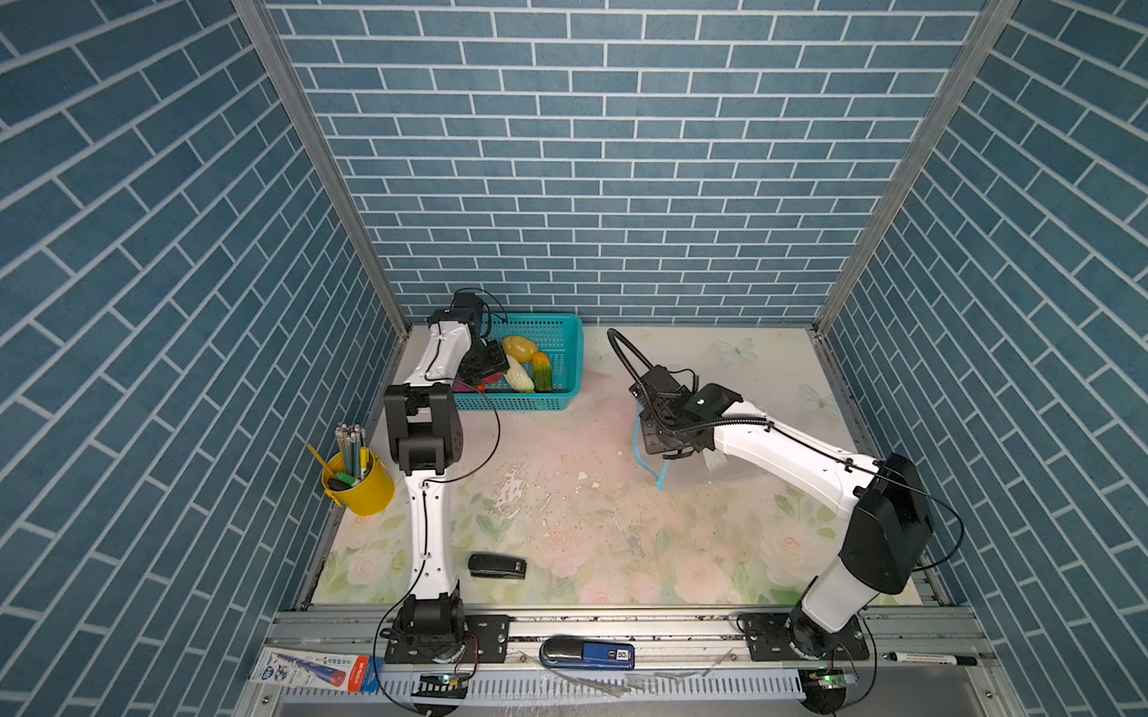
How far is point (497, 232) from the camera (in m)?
1.041
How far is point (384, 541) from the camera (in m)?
0.863
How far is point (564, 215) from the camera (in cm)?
100.3
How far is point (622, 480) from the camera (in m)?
0.947
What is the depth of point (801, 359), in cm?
117.7
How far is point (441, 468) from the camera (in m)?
0.647
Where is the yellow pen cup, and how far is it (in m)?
(374, 494), 0.824 m
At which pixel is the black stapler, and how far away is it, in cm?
(482, 565), 79.9 cm
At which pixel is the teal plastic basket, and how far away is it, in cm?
(561, 336), 114.4 cm
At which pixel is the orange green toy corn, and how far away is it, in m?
(542, 368), 1.083 m
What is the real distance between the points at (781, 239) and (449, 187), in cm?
77.9
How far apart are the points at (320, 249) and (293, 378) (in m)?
0.280
